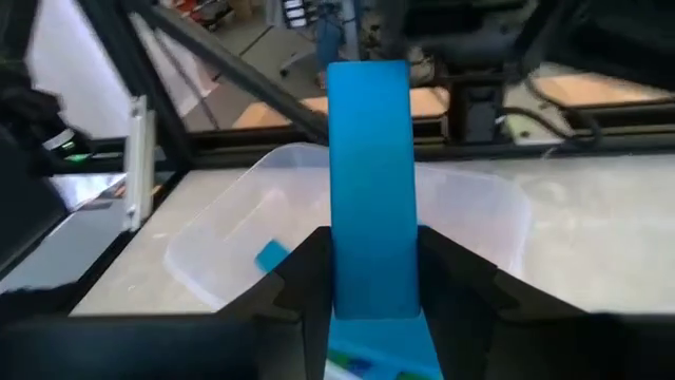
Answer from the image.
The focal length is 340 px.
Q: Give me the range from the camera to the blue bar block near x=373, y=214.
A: 0.10 m
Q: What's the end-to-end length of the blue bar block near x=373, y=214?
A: 0.07 m
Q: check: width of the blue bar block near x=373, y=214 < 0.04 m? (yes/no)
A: yes
